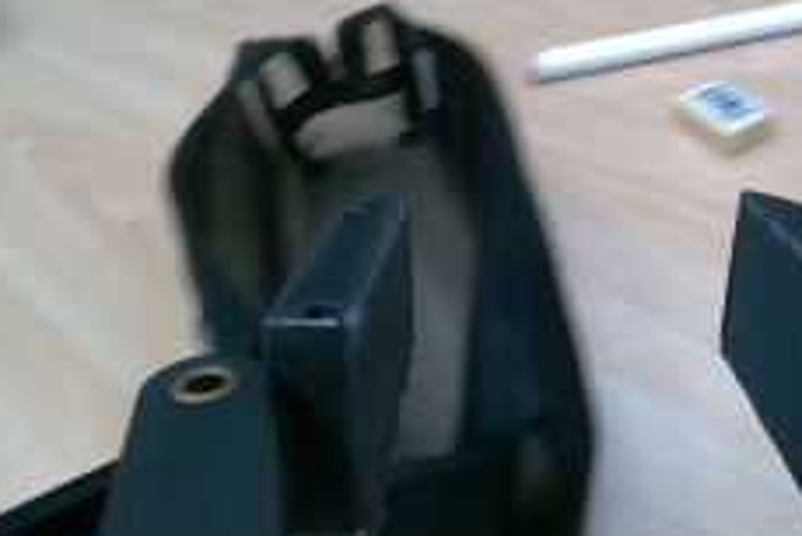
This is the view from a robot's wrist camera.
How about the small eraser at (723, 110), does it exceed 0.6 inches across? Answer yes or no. Yes.
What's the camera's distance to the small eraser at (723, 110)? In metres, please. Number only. 0.293
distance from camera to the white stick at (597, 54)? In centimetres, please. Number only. 33.8
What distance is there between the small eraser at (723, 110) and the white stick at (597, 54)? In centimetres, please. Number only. 6.9
